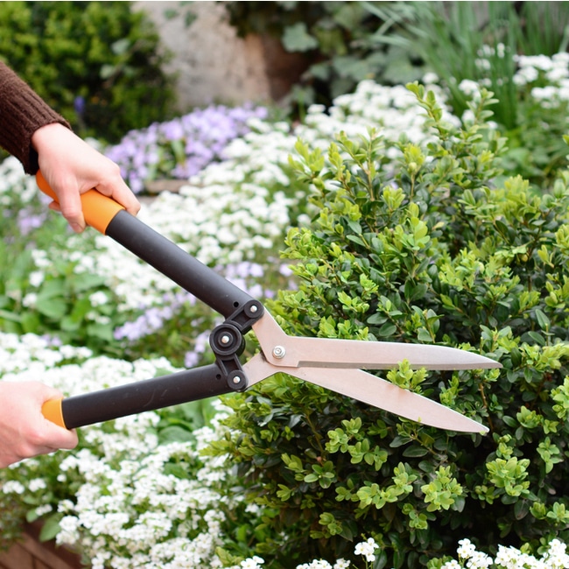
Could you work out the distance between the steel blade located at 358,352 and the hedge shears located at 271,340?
9.6 cm
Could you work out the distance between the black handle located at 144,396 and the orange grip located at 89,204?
25.9 cm
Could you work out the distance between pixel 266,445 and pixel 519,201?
43.2 cm
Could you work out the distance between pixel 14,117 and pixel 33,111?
3.3 cm
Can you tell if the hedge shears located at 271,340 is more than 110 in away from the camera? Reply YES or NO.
NO
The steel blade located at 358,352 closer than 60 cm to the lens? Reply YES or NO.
NO
